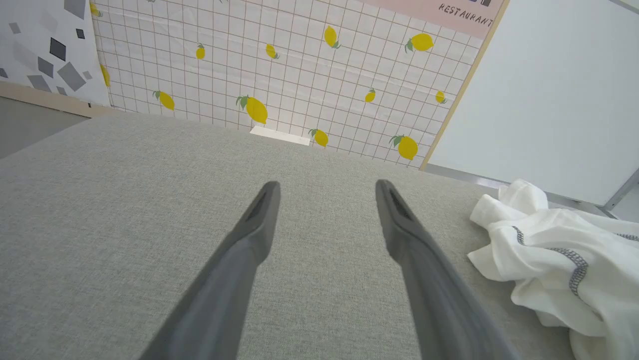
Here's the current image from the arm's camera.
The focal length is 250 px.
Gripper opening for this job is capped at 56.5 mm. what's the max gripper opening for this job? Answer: 56.5 mm
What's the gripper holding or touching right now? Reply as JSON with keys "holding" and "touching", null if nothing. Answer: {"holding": null, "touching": null}
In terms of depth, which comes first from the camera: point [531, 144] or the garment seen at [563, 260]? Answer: the garment seen at [563, 260]
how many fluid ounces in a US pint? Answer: There are 16 US fluid ounces in a US pint.
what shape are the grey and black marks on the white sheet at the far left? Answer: tilted squares
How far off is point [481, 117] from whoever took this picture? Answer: 104.6 cm
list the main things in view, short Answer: gripper fingers, grey fabric-like surface, white cloth, lemon-print grid backdrop, white panel
